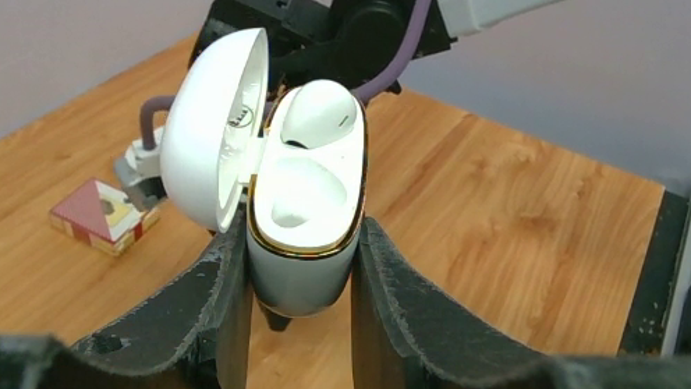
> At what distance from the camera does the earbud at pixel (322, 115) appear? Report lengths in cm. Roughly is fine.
13 cm
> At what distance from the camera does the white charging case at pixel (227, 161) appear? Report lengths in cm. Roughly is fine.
11 cm
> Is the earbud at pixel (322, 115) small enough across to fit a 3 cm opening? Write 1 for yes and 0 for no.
1
